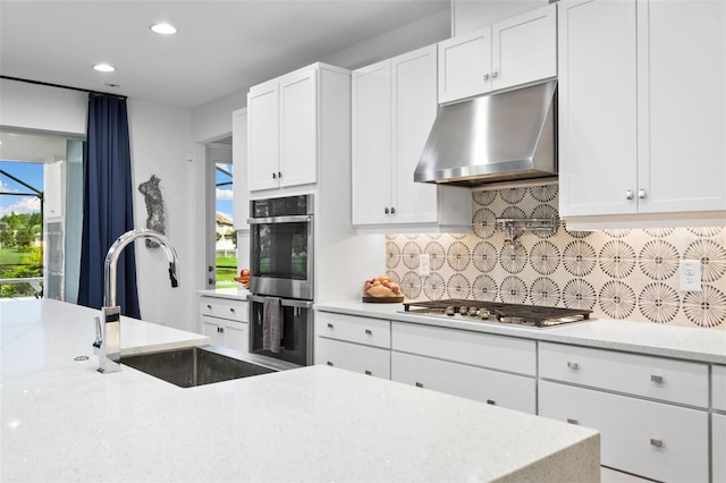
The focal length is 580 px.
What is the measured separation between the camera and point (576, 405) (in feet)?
7.97

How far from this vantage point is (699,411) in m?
2.10

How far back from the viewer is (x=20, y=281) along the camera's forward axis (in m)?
5.10

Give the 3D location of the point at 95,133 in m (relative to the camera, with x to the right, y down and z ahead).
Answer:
(-2.46, -1.00, 5.39)

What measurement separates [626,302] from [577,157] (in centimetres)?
77

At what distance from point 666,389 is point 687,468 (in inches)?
11.2

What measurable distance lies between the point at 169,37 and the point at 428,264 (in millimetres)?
2385

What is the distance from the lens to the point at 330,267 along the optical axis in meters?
3.80

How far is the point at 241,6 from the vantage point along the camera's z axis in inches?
140

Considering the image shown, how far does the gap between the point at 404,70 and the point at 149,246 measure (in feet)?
11.1

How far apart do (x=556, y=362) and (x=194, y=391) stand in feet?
5.42

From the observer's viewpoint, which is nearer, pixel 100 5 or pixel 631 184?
pixel 631 184

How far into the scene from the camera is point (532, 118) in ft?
9.14

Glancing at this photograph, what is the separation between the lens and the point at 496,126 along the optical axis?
2.92 meters

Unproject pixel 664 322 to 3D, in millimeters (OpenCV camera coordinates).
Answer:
(1404, 378, 2727)

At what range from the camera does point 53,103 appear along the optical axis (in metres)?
5.21

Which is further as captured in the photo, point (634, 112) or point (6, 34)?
point (6, 34)

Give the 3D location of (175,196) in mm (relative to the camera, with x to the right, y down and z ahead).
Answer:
(-1907, -455, 5941)

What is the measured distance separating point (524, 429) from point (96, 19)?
12.3ft

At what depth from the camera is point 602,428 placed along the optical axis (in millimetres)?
2354

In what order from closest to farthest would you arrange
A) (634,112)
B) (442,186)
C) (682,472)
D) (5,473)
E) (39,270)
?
(5,473), (682,472), (634,112), (442,186), (39,270)

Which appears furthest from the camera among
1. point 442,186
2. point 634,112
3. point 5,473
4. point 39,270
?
point 39,270

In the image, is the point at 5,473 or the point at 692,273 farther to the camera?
the point at 692,273
